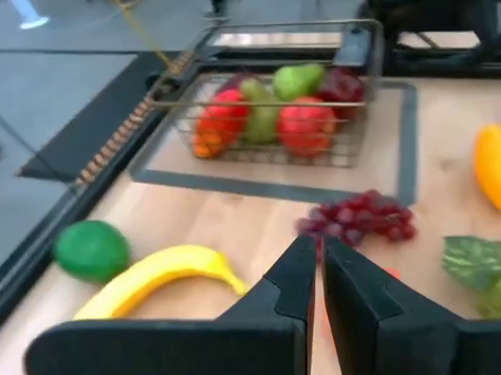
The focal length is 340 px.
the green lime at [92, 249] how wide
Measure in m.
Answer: Approximately 0.077m.
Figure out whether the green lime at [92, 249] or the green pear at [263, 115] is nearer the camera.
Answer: The green lime, I think.
